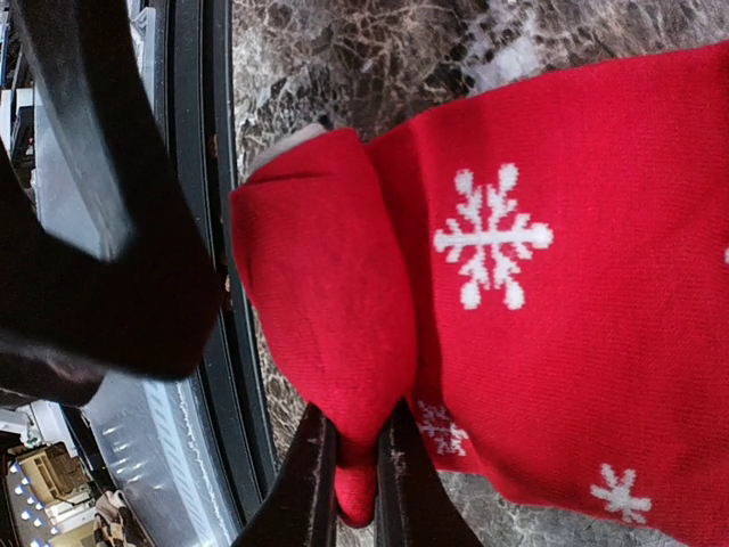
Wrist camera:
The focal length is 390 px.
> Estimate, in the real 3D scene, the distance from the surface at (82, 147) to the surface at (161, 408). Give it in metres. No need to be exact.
Somewhere around 0.21 metres.
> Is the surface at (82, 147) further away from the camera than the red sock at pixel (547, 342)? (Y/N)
N.
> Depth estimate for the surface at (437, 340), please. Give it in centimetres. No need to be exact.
Roughly 7 centimetres from the viewpoint.
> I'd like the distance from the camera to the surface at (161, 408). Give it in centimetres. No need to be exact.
That's 20 centimetres.
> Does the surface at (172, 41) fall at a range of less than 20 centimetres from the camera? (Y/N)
Y.
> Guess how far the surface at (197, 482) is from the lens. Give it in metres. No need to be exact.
0.20 metres, roughly.
